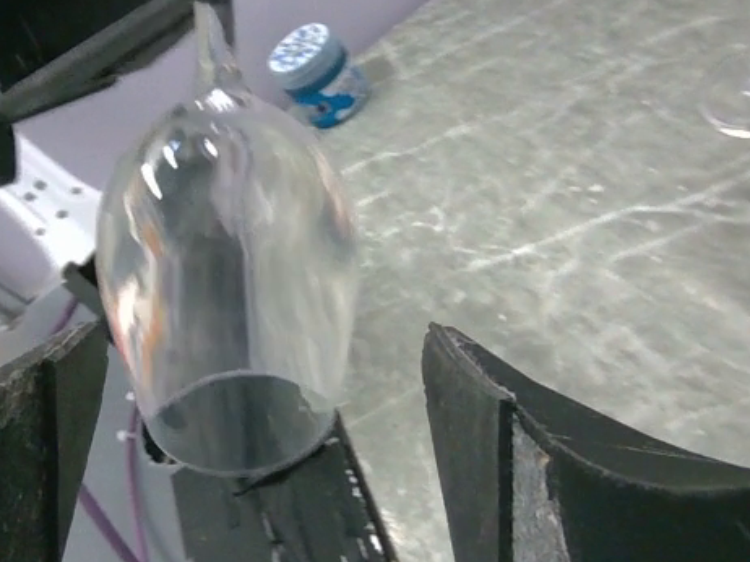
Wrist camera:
**Quick question, how long is the small blue-capped jar?
A) 5 inches
B) 3 inches
C) 7 inches**
B) 3 inches

**Give me the depth of the small blue-capped jar.
A) 24 inches
B) 41 inches**
A) 24 inches

